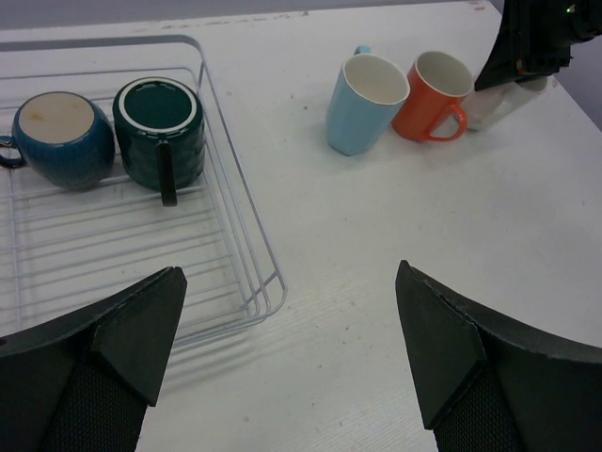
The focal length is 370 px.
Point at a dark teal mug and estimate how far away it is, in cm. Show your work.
Position in the image: (157, 112)
Edge pixels: (154, 77), (169, 206)
Size in pixels = √((169 − 154)² + (206 − 77)²) = 130 px
Physical size ≈ 12.4 cm
Depth = focal length × physical size / size in pixels = 370 × 12.4 / 130 = 35.3 cm
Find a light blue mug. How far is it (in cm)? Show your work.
Position in the image: (367, 121)
Edge pixels: (331, 146), (388, 61)
Size in pixels = √((388 − 331)² + (146 − 61)²) = 102 px
Physical size ≈ 12.3 cm
Depth = focal length × physical size / size in pixels = 370 × 12.3 / 102 = 44.6 cm
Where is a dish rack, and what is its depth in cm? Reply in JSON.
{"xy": [73, 249], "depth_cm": 36.9}
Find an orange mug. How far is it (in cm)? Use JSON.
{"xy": [439, 79], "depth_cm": 50.5}
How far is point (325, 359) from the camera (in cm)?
37.5
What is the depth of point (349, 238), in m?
0.444
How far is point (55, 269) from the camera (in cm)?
35.7
